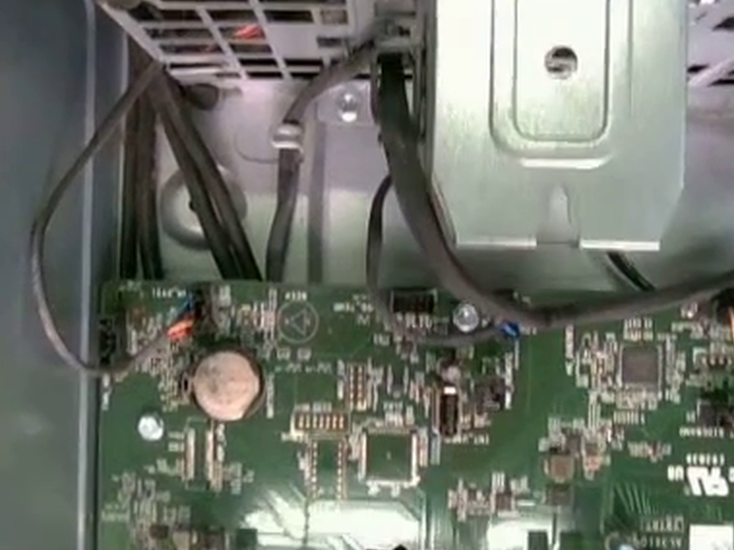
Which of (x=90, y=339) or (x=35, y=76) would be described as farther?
(x=90, y=339)

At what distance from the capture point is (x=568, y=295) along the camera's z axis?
22.8 cm

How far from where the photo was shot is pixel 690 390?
0.750ft

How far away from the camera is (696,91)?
237 mm

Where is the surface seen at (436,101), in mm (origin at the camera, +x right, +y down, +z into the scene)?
(13, -33, 148)

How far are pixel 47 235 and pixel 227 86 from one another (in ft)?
0.25

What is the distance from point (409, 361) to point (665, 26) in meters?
0.12

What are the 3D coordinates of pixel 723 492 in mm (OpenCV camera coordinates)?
(106, 65, 228)

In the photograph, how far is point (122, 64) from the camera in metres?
0.23

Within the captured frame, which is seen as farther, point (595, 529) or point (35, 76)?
point (595, 529)

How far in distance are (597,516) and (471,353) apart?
0.201ft

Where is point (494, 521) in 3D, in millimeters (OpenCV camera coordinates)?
(38, 74, 229)

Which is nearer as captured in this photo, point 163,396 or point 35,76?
point 35,76

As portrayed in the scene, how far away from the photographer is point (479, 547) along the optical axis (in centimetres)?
22.9

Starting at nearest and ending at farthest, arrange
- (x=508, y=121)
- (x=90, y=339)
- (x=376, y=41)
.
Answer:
(x=508, y=121)
(x=376, y=41)
(x=90, y=339)

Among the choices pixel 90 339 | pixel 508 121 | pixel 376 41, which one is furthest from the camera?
pixel 90 339

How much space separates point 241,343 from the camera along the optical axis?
0.756 ft

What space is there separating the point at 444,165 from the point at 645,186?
39mm

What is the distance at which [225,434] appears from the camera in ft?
0.76

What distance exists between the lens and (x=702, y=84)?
229 mm

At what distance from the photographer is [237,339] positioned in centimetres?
23.0

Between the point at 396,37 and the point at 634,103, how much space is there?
58mm

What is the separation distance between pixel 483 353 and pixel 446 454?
32 mm
